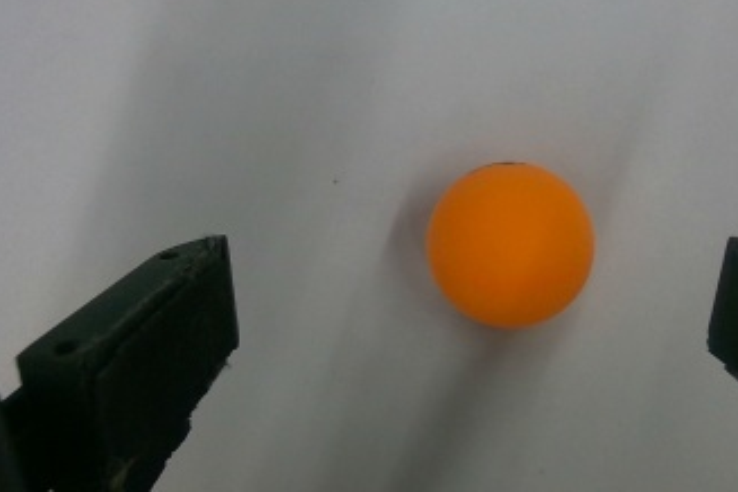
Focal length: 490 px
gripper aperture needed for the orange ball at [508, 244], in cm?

4.1 centimeters

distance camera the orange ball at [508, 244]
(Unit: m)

0.113 meters

